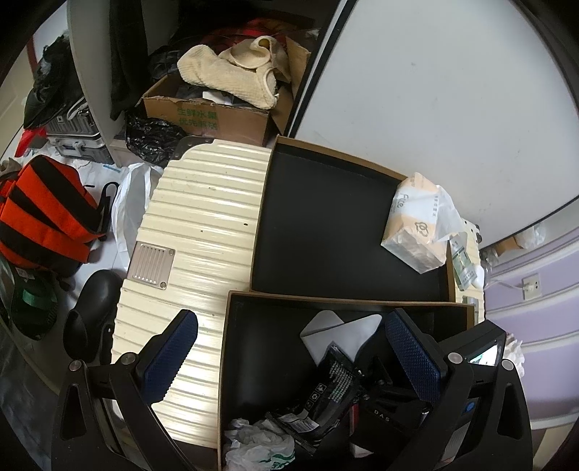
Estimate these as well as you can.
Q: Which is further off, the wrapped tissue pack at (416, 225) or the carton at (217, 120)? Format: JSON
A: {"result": "carton"}
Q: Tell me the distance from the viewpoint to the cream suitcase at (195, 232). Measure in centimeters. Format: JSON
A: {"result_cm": 25.1}
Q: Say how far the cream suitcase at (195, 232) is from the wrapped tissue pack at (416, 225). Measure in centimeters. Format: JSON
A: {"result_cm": 27.9}
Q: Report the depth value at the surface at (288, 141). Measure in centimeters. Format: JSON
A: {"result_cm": 29.6}
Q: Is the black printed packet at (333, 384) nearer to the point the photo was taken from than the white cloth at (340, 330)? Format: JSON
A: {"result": true}
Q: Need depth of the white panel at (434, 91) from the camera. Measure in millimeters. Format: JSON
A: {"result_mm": 212}
